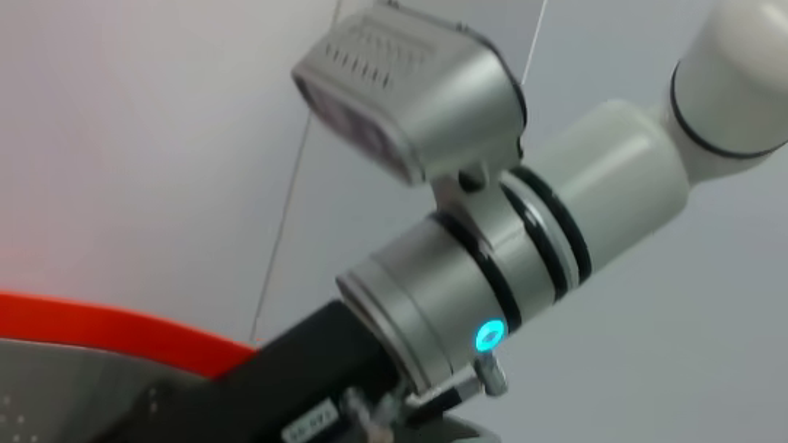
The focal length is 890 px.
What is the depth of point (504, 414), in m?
1.01
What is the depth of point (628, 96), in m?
0.99
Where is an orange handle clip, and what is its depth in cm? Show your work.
Pixel: (118, 331)
Edge pixels: (121, 351), (128, 311)
Size in the image = sqrt((128 - 121)^2 + (351 - 311)^2) = 41 px
Actual size ≈ 2.3 cm
Distance = focal length * actual size / size in the image = 890 * 2.3 / 41 = 49.9 cm
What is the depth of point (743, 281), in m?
0.93
